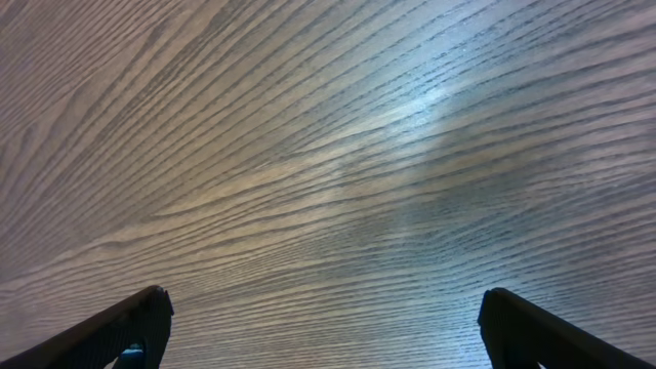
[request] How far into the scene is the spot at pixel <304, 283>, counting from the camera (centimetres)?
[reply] 22.5
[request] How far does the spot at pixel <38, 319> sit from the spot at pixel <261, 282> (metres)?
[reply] 0.301
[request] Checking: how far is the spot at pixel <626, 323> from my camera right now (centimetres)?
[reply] 16.3
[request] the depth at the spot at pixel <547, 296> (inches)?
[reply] 6.8
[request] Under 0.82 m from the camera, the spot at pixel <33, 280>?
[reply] Yes
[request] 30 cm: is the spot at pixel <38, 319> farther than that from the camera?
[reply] Yes
